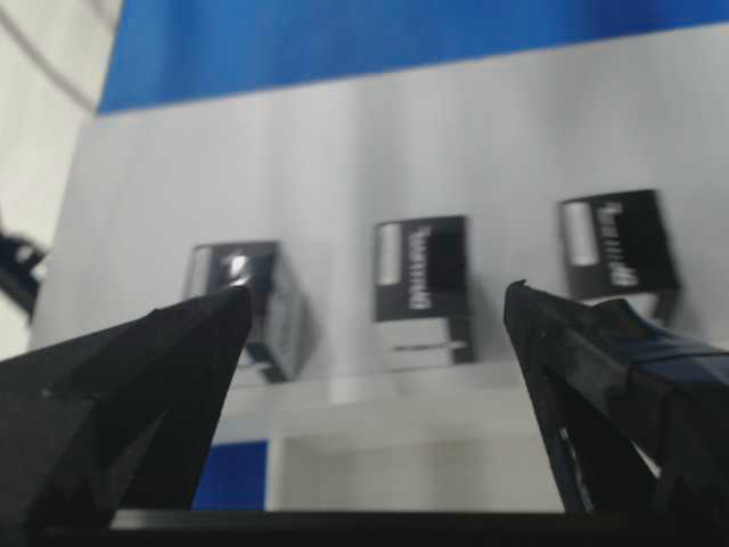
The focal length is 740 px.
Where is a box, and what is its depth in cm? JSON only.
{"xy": [422, 264], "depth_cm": 35.8}
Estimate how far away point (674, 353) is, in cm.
10.4
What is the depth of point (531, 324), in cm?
13.7
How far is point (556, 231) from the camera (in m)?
0.420
